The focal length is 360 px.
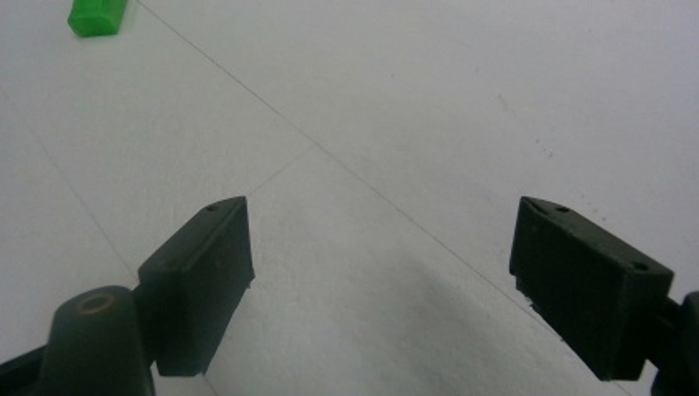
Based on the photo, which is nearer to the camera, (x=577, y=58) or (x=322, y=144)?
(x=322, y=144)

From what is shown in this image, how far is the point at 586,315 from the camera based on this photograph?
0.072 metres

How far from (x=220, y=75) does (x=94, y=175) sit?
82 millimetres

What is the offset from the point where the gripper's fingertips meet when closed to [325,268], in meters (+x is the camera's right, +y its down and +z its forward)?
(-0.018, 0.022, 0.032)

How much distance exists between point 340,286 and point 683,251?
14.4 centimetres

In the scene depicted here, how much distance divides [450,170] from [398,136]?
0.102 feet

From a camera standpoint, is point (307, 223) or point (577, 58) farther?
point (577, 58)

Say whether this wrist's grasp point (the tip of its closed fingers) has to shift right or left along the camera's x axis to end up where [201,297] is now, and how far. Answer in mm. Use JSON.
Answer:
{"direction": "left", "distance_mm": 38}

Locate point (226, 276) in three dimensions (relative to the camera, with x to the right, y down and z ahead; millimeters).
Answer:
(-28, 18, 82)

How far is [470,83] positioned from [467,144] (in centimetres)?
4.4

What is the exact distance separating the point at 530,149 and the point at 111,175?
20.0 cm

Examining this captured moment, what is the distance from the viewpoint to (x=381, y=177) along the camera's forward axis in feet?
0.546

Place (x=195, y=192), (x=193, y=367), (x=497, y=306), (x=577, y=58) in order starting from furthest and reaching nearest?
(x=577, y=58), (x=195, y=192), (x=497, y=306), (x=193, y=367)

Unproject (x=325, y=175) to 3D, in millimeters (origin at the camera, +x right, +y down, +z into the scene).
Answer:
(-11, -10, 166)

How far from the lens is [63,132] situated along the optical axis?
0.178 m

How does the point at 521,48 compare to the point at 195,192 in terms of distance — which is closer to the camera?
the point at 195,192

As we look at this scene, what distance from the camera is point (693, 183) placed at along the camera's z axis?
0.165 m

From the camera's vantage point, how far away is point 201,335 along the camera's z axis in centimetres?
7.0

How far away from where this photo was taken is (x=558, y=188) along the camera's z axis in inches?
6.44

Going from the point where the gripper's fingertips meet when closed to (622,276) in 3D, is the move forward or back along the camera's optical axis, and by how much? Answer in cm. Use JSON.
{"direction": "back", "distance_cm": 4.9}

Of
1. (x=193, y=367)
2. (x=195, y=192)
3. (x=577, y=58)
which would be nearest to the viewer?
(x=193, y=367)

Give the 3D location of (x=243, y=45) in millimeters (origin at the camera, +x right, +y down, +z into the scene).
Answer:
(-63, -90, 212)

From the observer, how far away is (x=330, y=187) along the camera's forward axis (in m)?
0.163

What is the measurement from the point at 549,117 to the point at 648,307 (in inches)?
5.71

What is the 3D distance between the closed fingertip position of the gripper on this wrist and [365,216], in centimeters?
4.4

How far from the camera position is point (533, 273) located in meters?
0.088

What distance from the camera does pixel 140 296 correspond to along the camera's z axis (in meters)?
0.065
